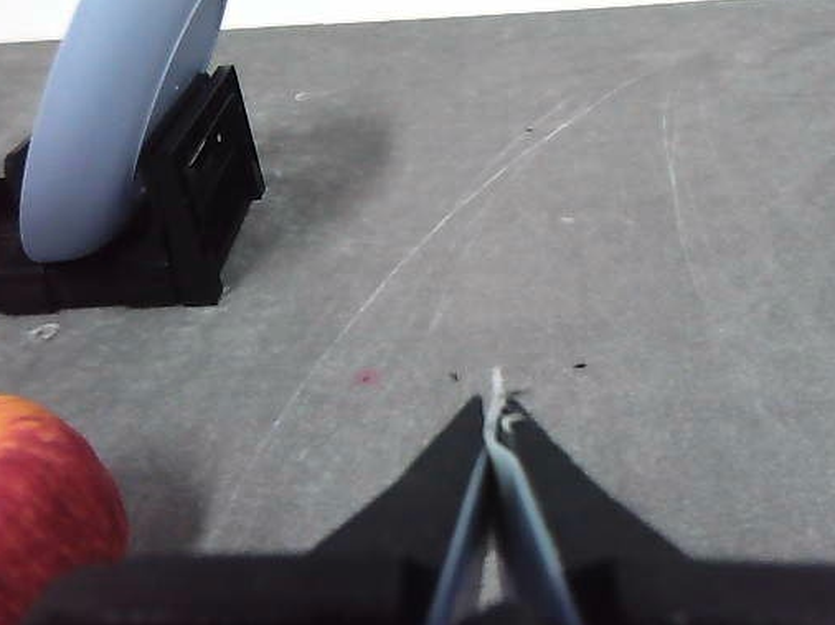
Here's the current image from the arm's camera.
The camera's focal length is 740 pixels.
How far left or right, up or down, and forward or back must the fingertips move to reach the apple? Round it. 12 centimeters left, 6 centimeters down and 4 centimeters forward.
